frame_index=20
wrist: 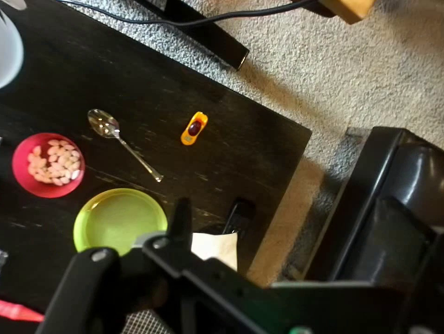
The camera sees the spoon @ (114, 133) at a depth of 26.5 in.
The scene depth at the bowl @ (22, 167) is 25.4 in.
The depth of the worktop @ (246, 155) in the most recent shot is 30.0 in.
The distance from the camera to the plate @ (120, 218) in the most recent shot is 28.7 in.
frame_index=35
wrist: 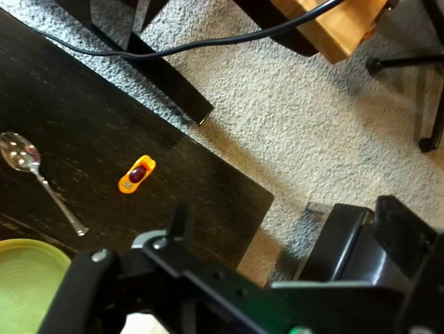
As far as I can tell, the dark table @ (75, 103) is 22.1 in from the camera.
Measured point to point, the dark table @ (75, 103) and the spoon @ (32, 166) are 4.7 in apart.
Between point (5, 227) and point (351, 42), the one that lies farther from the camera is point (5, 227).
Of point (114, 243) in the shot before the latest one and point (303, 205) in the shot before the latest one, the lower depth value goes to point (114, 243) in the shot before the latest one.
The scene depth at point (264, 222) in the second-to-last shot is 31.4 in.
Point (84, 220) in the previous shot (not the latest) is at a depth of 27.8 in.
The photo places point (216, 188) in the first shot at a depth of 29.9 in.
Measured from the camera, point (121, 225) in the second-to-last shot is 28.8 in away.
